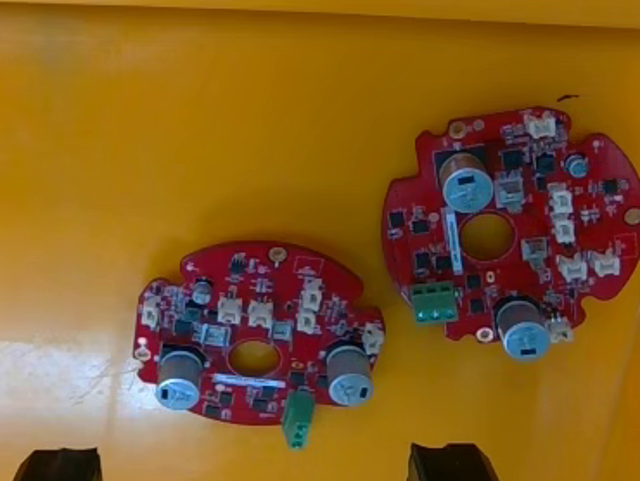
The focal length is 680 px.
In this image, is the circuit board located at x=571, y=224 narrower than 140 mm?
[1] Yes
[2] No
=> 1
